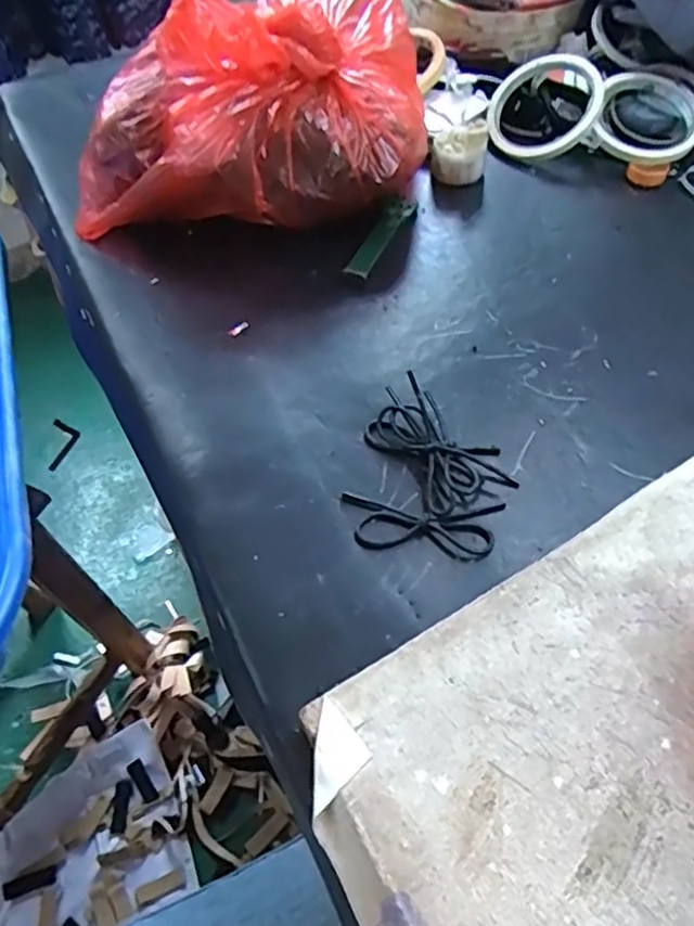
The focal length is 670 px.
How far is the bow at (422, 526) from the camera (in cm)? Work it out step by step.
Edge pixels: (340, 497), (504, 508)
Real span ≈ 8.6 cm
Span in pixels = √((504 - 340)² + (508 - 497)²) = 164 px
Distance = focal length × real span / span in pixels = 670 × 8.6 / 164 = 35.1 cm
